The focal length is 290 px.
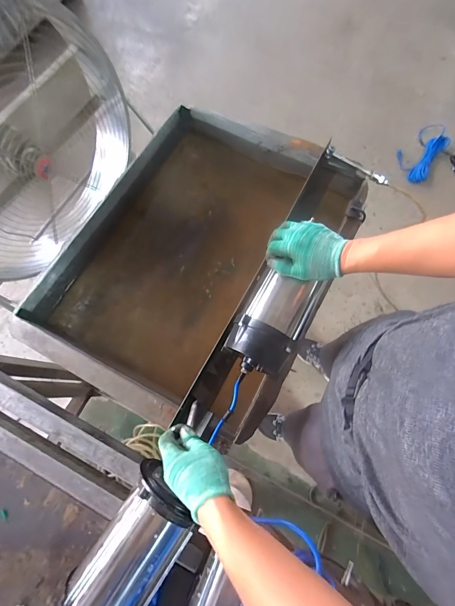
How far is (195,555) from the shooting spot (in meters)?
0.50

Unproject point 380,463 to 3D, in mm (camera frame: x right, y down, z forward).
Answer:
(187, 195, 340)

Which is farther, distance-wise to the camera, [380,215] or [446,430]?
[380,215]

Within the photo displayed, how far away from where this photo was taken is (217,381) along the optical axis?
59.4 cm

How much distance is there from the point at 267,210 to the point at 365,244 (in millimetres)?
437

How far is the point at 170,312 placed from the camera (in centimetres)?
83.9

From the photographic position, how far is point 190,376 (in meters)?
0.80

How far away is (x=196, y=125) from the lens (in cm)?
86.5

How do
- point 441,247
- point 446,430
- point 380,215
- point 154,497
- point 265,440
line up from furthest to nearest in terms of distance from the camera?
point 380,215, point 265,440, point 154,497, point 441,247, point 446,430

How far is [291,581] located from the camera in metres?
0.29

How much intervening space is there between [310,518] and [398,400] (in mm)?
1151

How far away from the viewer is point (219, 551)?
322 millimetres

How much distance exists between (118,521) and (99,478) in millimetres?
150

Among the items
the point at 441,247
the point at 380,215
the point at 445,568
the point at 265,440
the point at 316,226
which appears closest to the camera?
the point at 445,568

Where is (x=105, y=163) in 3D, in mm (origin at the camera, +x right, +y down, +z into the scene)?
(-446, -520, 1113)

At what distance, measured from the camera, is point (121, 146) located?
105.5 cm

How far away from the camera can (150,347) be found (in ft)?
2.67

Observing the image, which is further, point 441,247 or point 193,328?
point 193,328

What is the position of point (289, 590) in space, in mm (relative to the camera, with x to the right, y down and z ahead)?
(64, 290, 287)

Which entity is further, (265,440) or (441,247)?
(265,440)

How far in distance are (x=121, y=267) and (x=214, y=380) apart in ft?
1.39

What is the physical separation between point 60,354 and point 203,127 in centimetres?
71.9

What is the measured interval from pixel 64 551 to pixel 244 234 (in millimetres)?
798
